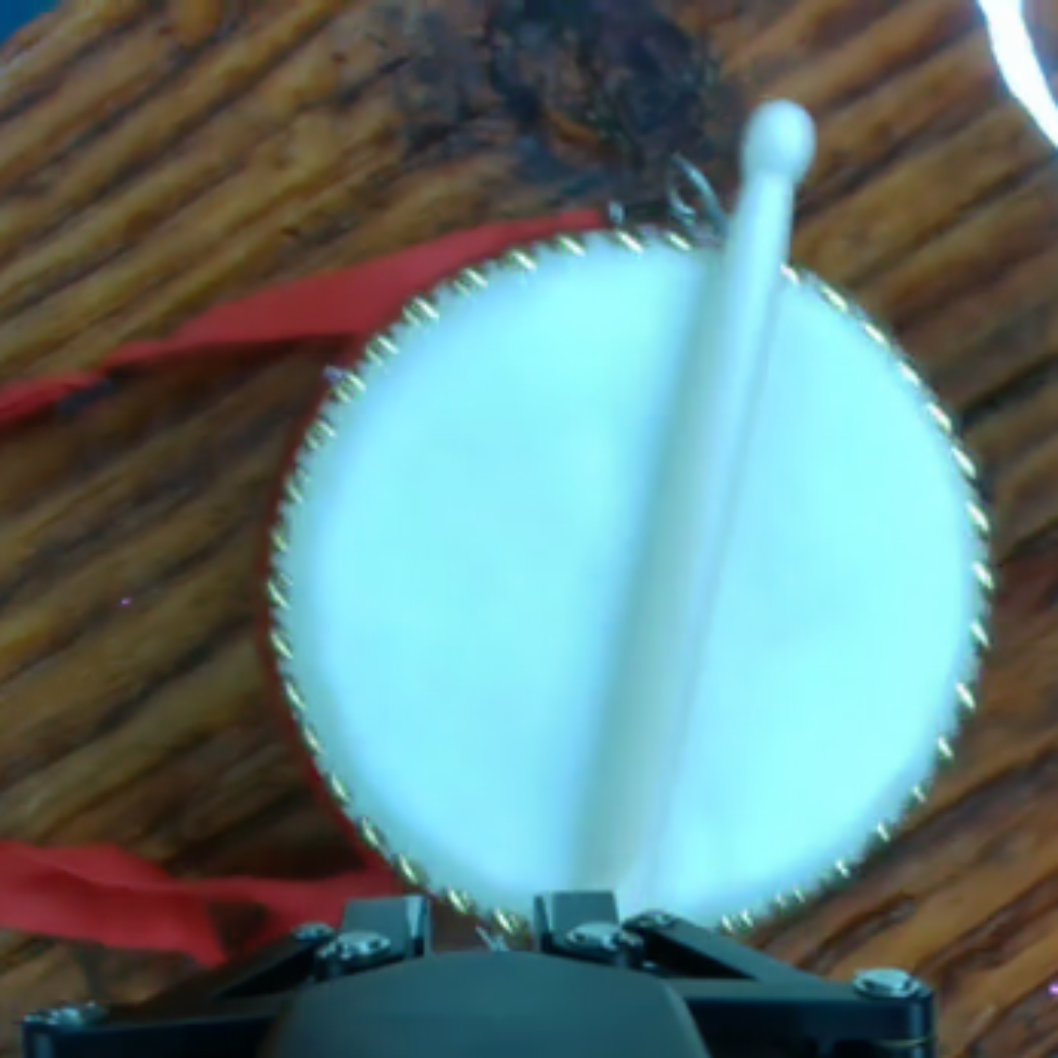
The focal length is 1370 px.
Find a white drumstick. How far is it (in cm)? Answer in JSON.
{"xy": [669, 605], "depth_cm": 30.1}
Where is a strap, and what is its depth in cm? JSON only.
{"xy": [86, 894], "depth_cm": 39.9}
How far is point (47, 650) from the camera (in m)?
0.414
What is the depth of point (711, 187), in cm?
41.9
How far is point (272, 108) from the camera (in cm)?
41.5
